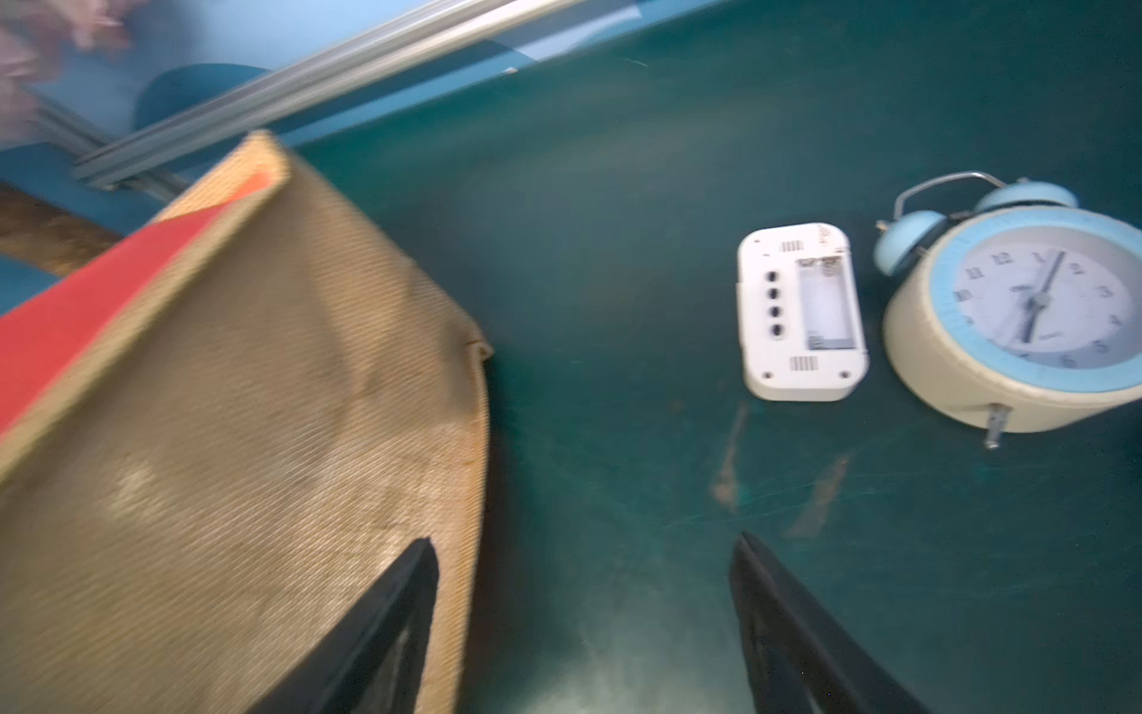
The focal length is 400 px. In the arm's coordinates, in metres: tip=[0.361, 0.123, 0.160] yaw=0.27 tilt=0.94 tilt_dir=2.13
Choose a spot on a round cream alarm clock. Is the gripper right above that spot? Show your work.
Round cream alarm clock: at (1019, 322)
Where the gripper would land: (673, 560)
Gap right in the picture: about 0.155 m
Gap up in the picture: about 0.087 m
Picture right, in the arm's axes = (cos(yaw), sin(yaw)) = (cos(0.27), sin(0.27)) = (0.964, 0.267)
Picture up, in the arm's axes = (-sin(yaw), cos(yaw)) = (-0.267, 0.964)
Move = gap right * picture right + gap up * picture up = 0.155 * (0.964, 0.267) + 0.087 * (-0.267, 0.964) = (0.126, 0.125) m
New position = tip + move = (0.361, 0.123) + (0.126, 0.125) = (0.487, 0.248) m
Distance to move = sqrt(0.126^2 + 0.125^2) = 0.177 m
Lined up (within 0.02 m)? 0.177 >= 0.02, so no
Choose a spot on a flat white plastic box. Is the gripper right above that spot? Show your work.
Flat white plastic box: at (803, 311)
Where the gripper would land: (673, 560)
Gap right in the picture: about 0.082 m
Gap up in the picture: about 0.112 m
Picture right, in the arm's axes = (cos(yaw), sin(yaw)) = (cos(0.27), sin(0.27)) = (0.964, 0.267)
Picture up, in the arm's axes = (-sin(yaw), cos(yaw)) = (-0.267, 0.964)
Move = gap right * picture right + gap up * picture up = 0.082 * (0.964, 0.267) + 0.112 * (-0.267, 0.964) = (0.049, 0.130) m
New position = tip + move = (0.361, 0.123) + (0.049, 0.130) = (0.410, 0.253) m
Distance to move = sqrt(0.049^2 + 0.130^2) = 0.139 m
Lined up (within 0.02 m)? 0.139 >= 0.02, so no
